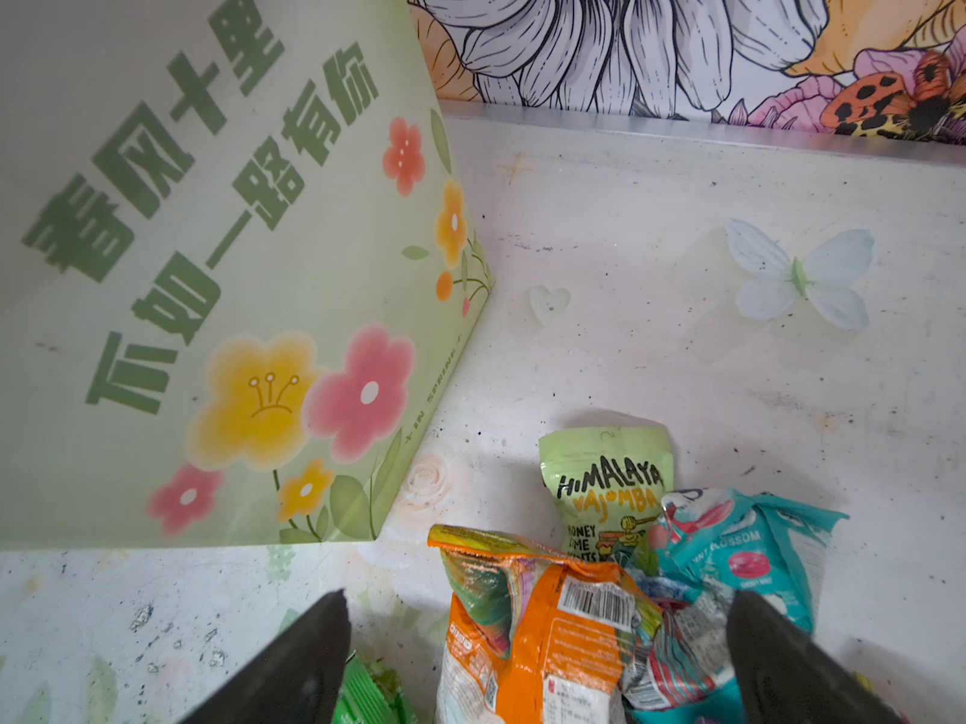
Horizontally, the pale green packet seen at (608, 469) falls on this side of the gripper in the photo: right
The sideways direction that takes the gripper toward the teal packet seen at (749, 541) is right.
